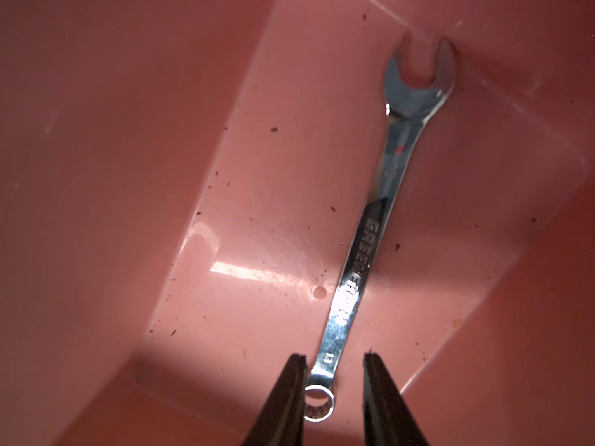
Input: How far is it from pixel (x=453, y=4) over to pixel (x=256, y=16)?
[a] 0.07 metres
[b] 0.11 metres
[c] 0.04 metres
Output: a
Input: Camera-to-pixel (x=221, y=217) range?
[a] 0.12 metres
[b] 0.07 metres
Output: a
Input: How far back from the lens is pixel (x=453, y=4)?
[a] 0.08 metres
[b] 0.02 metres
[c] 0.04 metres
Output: a
